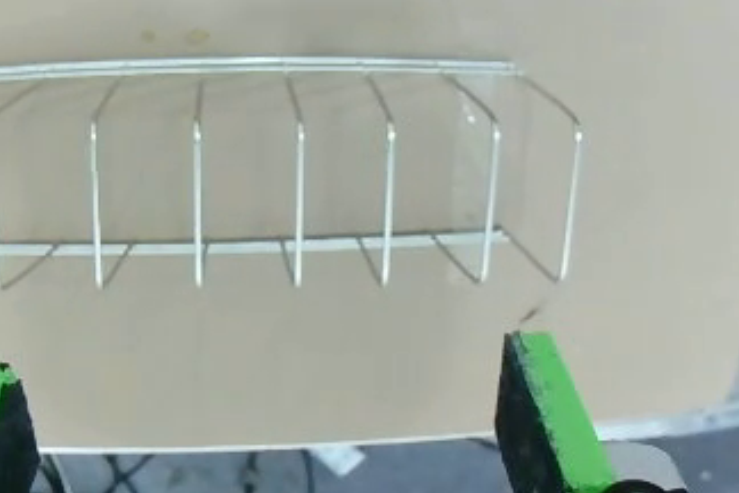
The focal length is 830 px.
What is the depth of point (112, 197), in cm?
40.2
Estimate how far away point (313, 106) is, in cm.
39.6
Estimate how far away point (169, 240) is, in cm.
40.9
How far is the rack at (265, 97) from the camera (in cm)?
41.0
